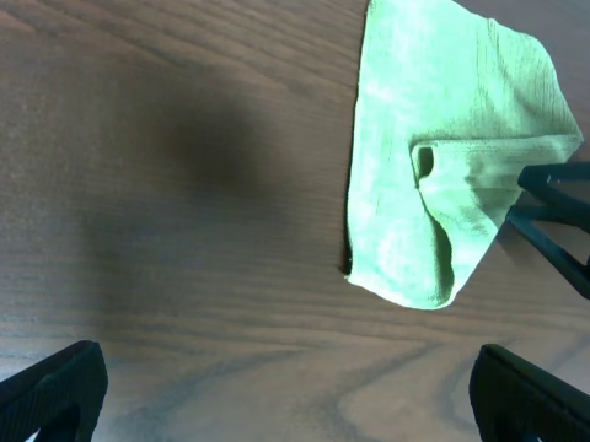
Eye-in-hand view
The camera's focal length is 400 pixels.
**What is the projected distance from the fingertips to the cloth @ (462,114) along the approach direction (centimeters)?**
28.9 cm from the fingertips.

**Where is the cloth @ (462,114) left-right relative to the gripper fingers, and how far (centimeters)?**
15.8 cm right, more or less.

